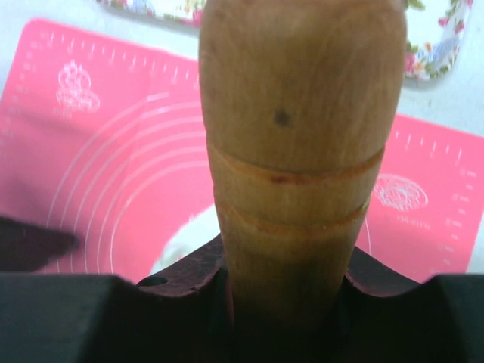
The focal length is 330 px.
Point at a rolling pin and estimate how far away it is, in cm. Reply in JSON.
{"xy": [302, 57], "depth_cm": 4.8}
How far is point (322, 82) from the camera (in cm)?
5.0
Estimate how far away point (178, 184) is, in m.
0.261
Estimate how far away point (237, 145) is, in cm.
5.9
